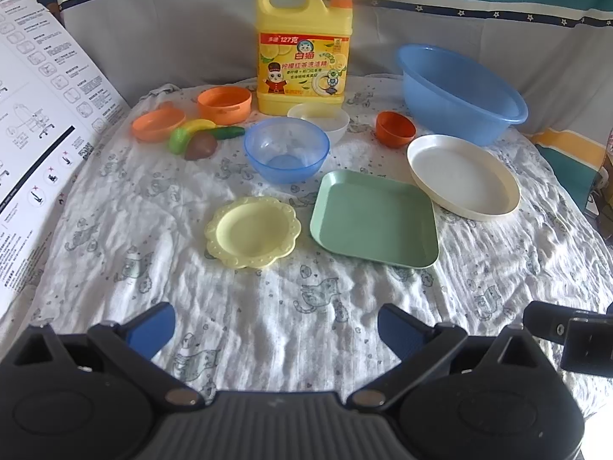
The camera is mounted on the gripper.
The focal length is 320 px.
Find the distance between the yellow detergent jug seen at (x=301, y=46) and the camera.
0.427 metres.
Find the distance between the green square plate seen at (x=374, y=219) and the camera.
0.351 metres.
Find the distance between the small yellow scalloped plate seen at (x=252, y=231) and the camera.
0.333 metres.
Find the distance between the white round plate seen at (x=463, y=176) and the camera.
0.413 metres.
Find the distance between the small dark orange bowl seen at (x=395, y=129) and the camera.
0.463 metres.
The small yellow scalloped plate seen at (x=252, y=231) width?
0.100 metres.
